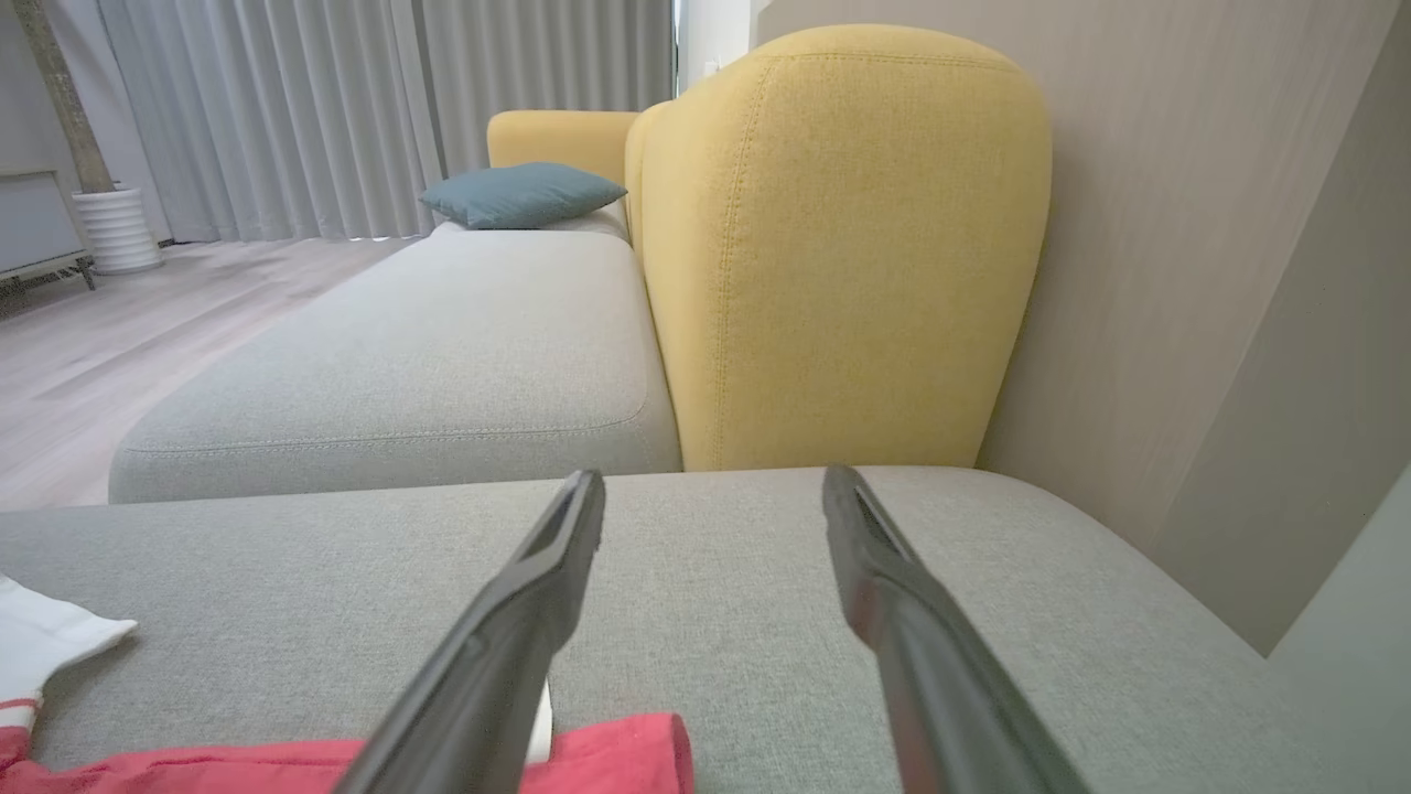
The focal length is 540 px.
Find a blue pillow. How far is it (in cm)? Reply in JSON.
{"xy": [521, 196], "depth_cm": 146.9}
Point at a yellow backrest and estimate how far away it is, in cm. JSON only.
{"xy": [840, 169], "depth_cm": 40.2}
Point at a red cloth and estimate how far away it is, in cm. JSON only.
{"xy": [624, 757], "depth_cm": 18.5}
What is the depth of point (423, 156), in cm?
308.0
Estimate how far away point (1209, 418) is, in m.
0.359
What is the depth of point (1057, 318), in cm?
48.2
